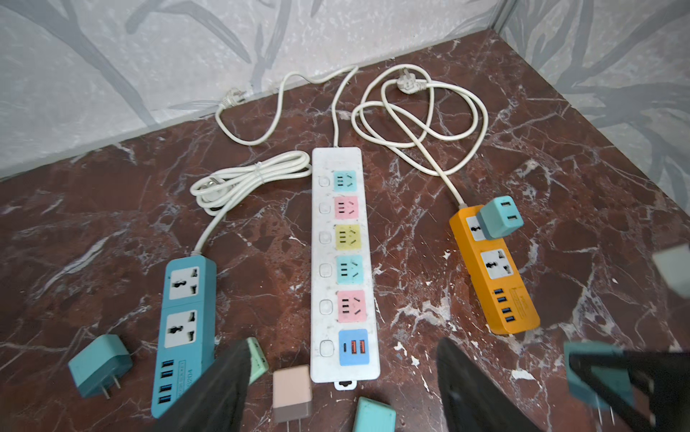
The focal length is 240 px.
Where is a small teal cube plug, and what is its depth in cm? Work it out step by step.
Location: (101, 363)
Edge pixels: (84, 348), (115, 385)
Size in pixels = √((115 - 84)² + (385 - 348)²) = 48 px
Physical size ≈ 5.3 cm
Depth = focal length · physical size / size in pixels = 240 · 5.3 / 48 = 26.5 cm
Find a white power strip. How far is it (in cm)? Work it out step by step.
Location: (343, 318)
Edge pixels: (311, 268), (371, 268)
Size in pixels = 371 - 311 = 60 px
Physical size ≈ 7.7 cm
Depth = focal length · physical size / size in pixels = 240 · 7.7 / 60 = 30.8 cm
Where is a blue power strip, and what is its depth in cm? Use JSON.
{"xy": [188, 314], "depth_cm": 29.0}
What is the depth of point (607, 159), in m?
0.438
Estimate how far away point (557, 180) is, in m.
0.416
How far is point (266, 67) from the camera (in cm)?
47.1
